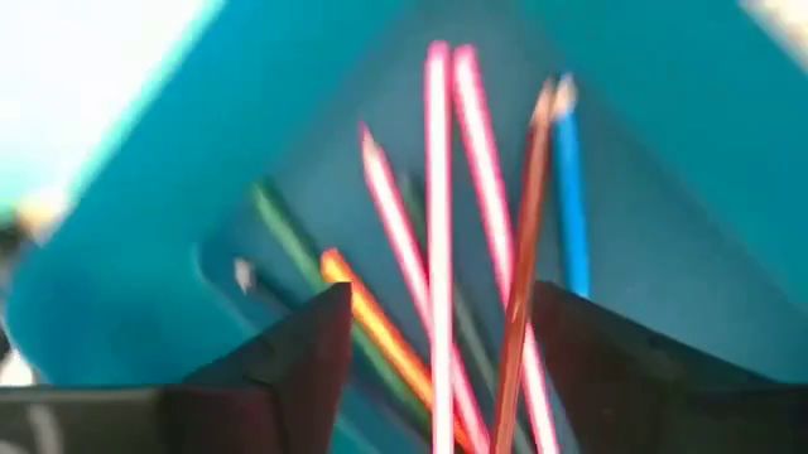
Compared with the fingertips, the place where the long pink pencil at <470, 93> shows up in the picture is higher.
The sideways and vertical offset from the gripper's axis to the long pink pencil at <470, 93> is 0.5 inches right and 2.0 inches up.
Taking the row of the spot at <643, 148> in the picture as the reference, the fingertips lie below it.
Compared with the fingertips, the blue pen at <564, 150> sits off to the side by 1.8 inches right.
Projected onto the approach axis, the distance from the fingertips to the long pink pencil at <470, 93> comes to 2.1 inches.
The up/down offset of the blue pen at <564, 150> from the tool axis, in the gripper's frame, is 1.3 inches up.
